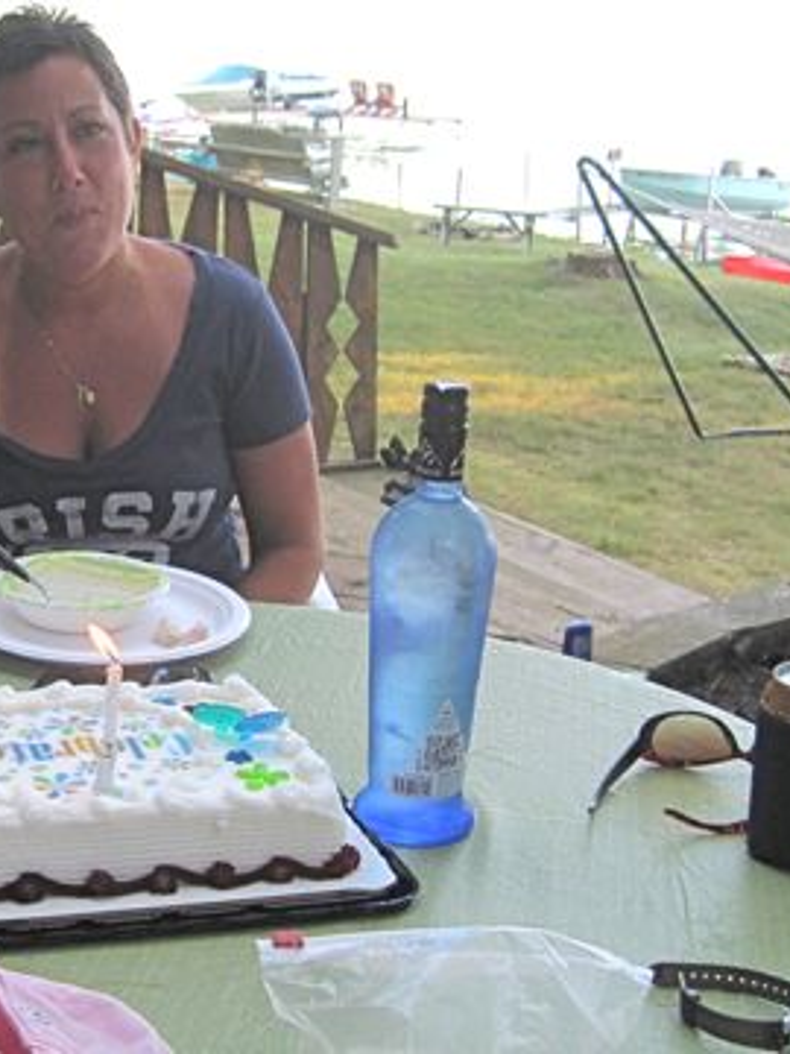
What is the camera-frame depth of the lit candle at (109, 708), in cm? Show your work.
Edges: (102, 627), (111, 792)
True span across the line of sight: about 10.6 cm
Span in pixels = sqrt((111 - 102)^2 + (792 - 627)^2) = 165 px
Focal length: about 1760 px
Depth = focal length * true span / span in pixels = 1760 * 10.6 / 165 = 113.1 cm
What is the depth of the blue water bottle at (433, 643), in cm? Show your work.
Edges: (445, 382), (415, 848)
True span across the line of sight: about 32.2 cm
Span in pixels = sqrt((445 - 415)^2 + (848 - 382)^2) = 467 px
Depth = focal length * true span / span in pixels = 1760 * 32.2 / 467 = 121.4 cm
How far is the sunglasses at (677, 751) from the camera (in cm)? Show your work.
Edges: (588, 812), (748, 751)
True span across the line of sight: about 13.3 cm
Span in pixels = sqrt((748 - 588)^2 + (812 - 751)^2) = 171 px
Depth = focal length * true span / span in pixels = 1760 * 13.3 / 171 = 136.9 cm
